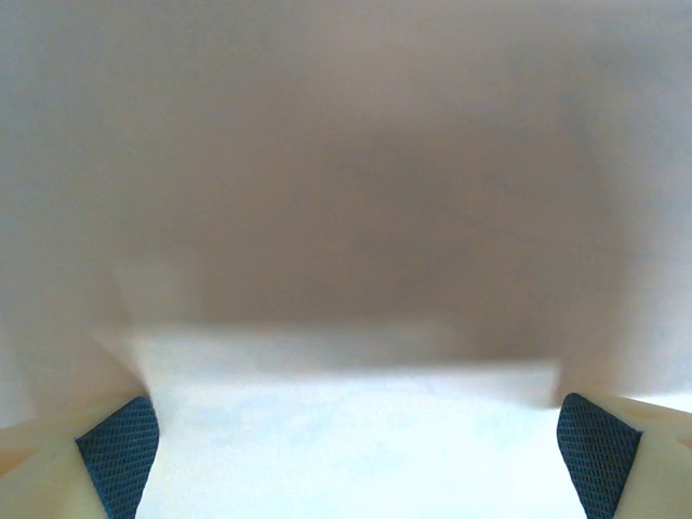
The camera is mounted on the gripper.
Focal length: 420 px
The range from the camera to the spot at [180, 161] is 3 inches.
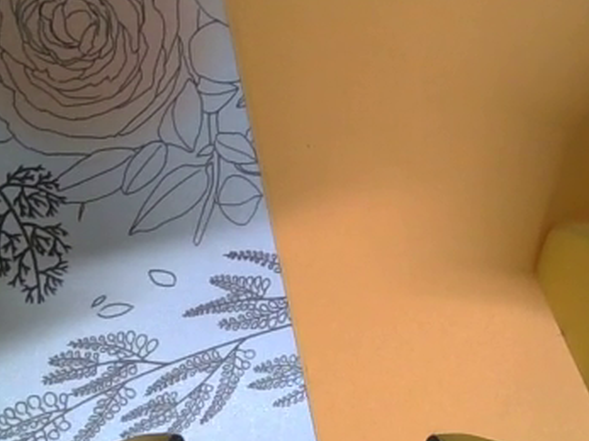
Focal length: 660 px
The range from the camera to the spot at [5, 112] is 4 inches.
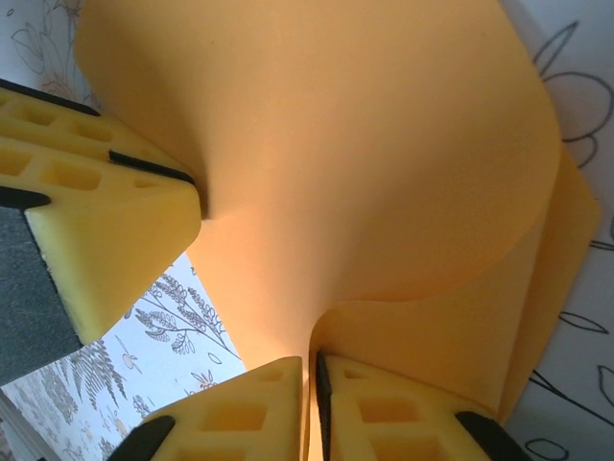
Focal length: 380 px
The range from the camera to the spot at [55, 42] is 5 inches.
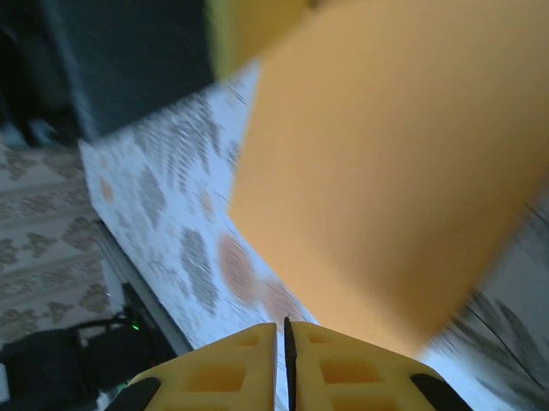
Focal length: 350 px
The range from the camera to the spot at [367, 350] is 3 inches.
